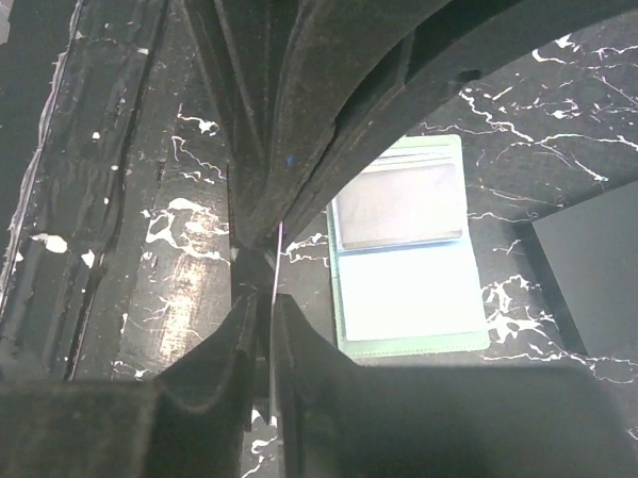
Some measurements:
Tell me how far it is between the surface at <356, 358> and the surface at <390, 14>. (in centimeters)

~28.5 centimeters

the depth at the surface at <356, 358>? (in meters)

Its depth is about 0.329 meters.

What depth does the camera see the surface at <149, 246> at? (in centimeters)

Somewhere near 34.3 centimeters.

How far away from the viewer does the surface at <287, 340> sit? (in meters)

The surface at <287, 340> sits about 0.102 meters away.

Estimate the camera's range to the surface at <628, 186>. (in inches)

The surface at <628, 186> sits about 13.4 inches away.

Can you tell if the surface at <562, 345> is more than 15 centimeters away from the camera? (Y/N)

Y

